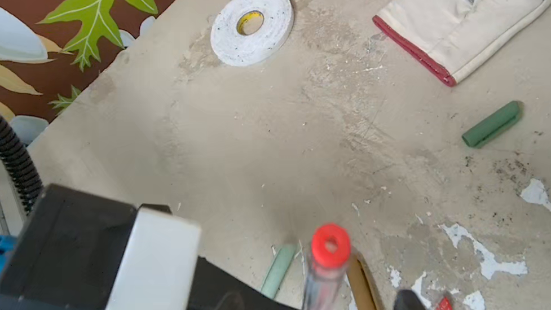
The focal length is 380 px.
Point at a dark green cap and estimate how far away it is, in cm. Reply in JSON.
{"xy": [492, 123], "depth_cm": 34.8}
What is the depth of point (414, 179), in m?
0.358
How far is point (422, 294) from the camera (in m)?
0.312
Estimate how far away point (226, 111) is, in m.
0.471
